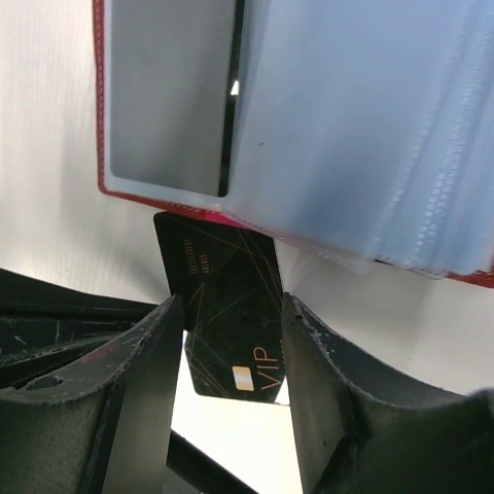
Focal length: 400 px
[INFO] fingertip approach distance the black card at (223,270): 1.6 centimeters.
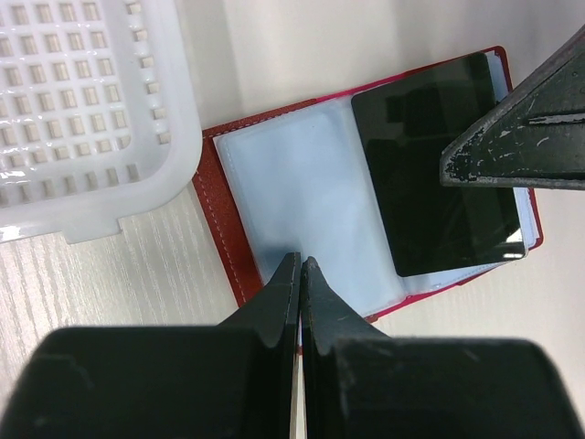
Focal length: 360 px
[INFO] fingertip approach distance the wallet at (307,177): 2.9 centimeters.
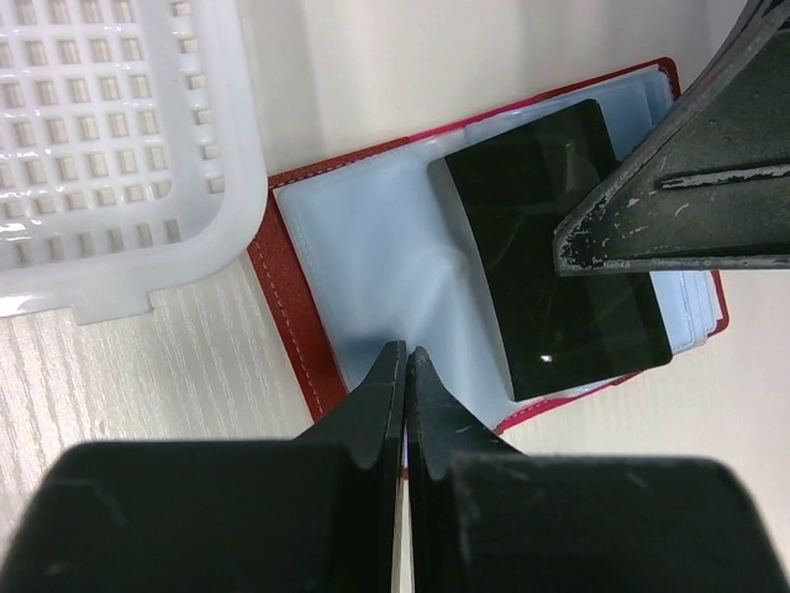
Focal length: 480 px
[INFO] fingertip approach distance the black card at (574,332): 1.2 centimeters.
